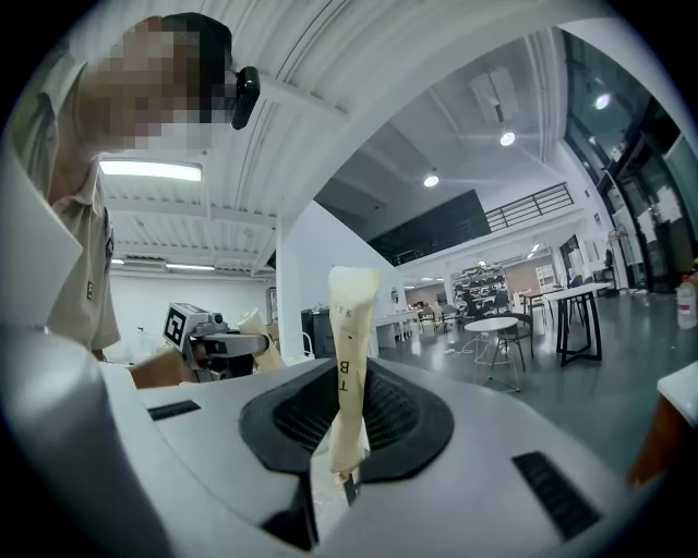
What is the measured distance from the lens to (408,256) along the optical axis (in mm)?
8037

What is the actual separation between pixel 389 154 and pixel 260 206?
536.3 centimetres

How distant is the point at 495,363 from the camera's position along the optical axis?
5.195 feet

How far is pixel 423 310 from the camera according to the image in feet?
17.202

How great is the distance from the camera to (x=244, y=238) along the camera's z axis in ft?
9.933

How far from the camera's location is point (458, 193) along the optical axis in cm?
561.5

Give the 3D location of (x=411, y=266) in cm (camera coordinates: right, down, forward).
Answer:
(273.7, -47.5, 724.7)

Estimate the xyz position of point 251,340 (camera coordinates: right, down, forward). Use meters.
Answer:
(-0.151, 0.096, 0.217)

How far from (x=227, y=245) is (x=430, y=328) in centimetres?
646.1

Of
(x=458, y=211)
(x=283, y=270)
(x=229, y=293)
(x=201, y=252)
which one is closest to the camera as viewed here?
(x=283, y=270)

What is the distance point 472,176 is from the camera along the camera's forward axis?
500.5 centimetres

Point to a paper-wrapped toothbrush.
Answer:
(347, 359)

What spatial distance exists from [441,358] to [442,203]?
6415 mm

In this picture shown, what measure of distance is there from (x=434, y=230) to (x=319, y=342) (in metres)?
7.214

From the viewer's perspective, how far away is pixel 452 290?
584.0 centimetres

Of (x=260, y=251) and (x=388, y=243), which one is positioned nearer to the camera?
(x=260, y=251)

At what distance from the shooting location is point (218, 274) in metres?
4.109

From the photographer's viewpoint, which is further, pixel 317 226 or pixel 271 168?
pixel 317 226
